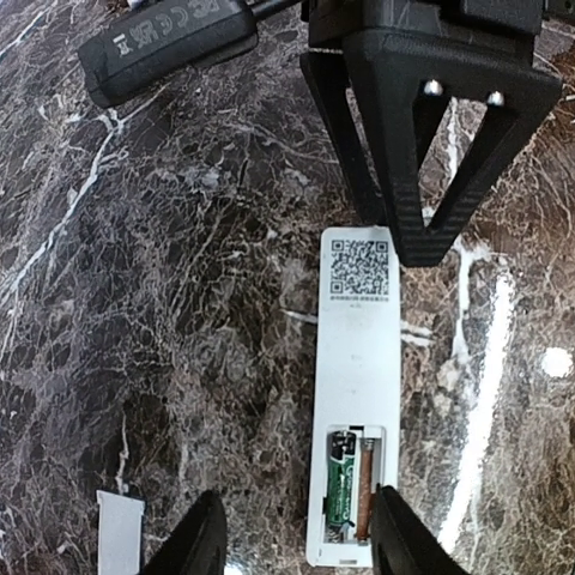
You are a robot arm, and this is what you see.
distance from camera to the green battery at pixel (343, 440):
15 centimeters
the green battery at pixel (343, 440) offset from gripper (L/R):
right by 2 centimeters
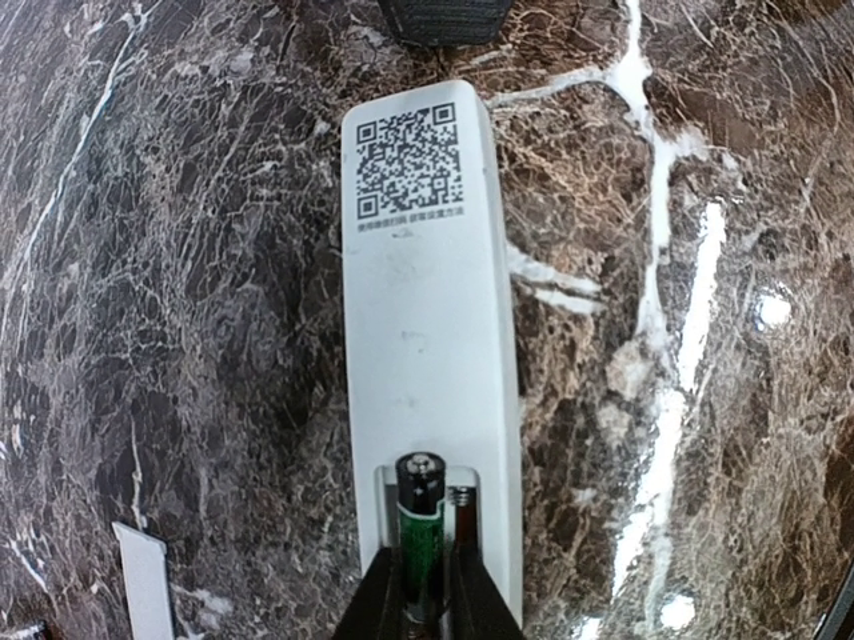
distance from camera to the printed square code at pixel (407, 172):
10 centimeters
